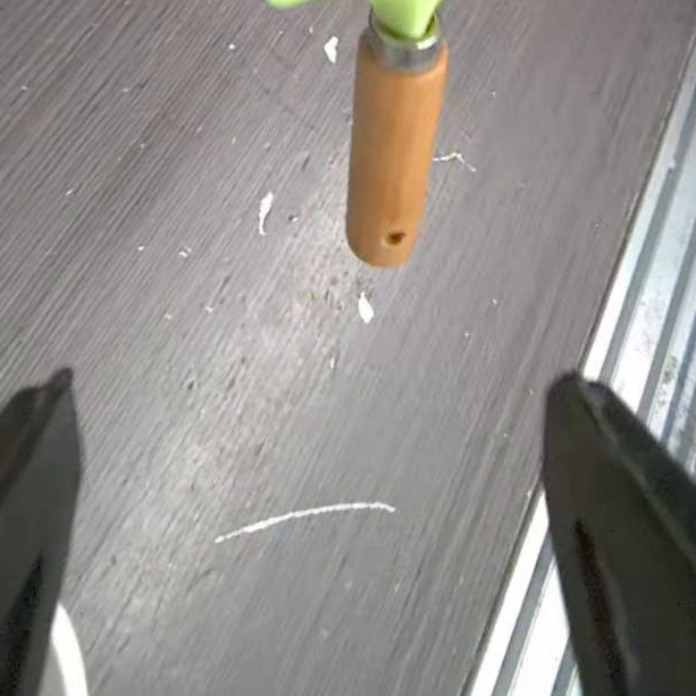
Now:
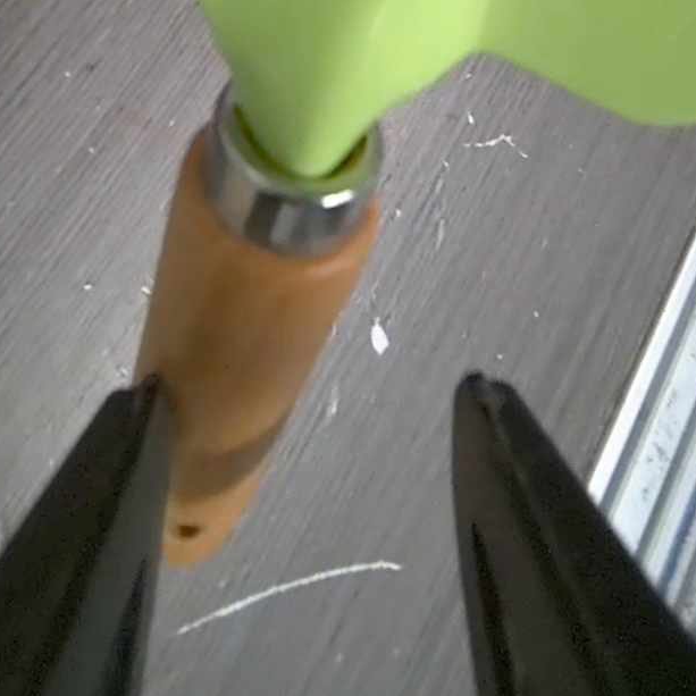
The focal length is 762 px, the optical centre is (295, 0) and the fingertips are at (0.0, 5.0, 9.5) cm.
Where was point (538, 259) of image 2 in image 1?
[492, 255]
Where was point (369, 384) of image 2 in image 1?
[360, 347]
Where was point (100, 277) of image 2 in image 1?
[150, 241]
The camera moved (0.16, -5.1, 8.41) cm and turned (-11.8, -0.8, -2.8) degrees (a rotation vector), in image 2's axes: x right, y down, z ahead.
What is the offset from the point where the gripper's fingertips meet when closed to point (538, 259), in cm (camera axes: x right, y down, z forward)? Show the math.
Same point in image 1: (492, 255)
Lens distortion: small
With the camera's turn undone = (492, 255) rotated by (11.8, 0.8, 2.8) degrees = (486, 99)
Disparity in y = 99 - 259 = -160 px
Pixels from centre = 99 - 0 = 99 px
Depth = (focal length × move down - pixels from centre × move ahead) / disparity = (762 × (-5.1) - 99 × 8.41) / (-160) = (-3886.2 - 832.59) / (-160) = -4718.79 / (-160) = 29.5 cm
Right of the camera ≈ 9.4 cm
Down from the camera ≈ 9.4 cm
From the fingertips = (right, down, depth) - fingertips = (9.4, 9.4, 29.5) - (0.0, 5.0, 9.5) = (9.4, 4.4, 20.0) cm
Between the fingers? no
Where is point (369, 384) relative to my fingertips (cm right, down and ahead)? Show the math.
Same point in image 1: (360, 347)
Lens distortion: small
With the camera's turn undone = (360, 347) rotated by (11.8, 0.8, 2.8) degrees = (354, 175)
Disparity in y = 175 - 384 = -209 px
Pixels from centre = 175 - 0 = 175 px
Depth = (focal length × move down - pixels from centre × move ahead) / disparity = (762 × (-5.1) - 175 × 8.41) / (-209) = (-3886.2 - 1471.75) / (-209) = -5357.95 / (-209) = 25.6 cm
Right of the camera ≈ 2.5 cm
Down from the camera ≈ 12.1 cm
From the fingertips = (right, down, depth) - fingertips = (2.5, 12.1, 25.6) - (0.0, 5.0, 9.5) = (2.5, 7.1, 16.1) cm
Between the fingers? no
